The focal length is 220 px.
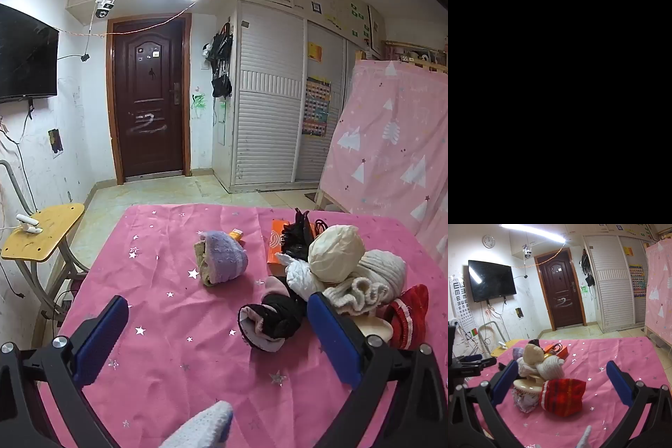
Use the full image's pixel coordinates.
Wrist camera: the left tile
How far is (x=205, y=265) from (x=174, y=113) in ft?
7.822

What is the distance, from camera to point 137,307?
18.8 centimetres

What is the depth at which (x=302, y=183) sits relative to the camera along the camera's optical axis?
7.630ft

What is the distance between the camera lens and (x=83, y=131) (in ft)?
5.788

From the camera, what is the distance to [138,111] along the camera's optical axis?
2.005 metres

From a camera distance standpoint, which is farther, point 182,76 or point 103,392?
point 182,76

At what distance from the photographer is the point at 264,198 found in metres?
2.099

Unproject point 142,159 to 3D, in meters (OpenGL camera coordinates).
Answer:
(-0.944, 0.757, -2.297)

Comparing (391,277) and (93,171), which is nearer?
(391,277)

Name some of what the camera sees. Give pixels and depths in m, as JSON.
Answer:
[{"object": "door", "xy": [150, 99], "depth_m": 1.983}]

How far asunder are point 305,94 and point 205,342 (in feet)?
7.501

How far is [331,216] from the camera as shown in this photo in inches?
14.30

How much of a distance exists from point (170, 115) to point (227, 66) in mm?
906

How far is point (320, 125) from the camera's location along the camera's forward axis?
2.041m

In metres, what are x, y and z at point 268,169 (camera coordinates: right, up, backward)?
(0.457, 0.558, -2.125)

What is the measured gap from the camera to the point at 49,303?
24.83 inches

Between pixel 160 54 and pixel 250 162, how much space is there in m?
1.582
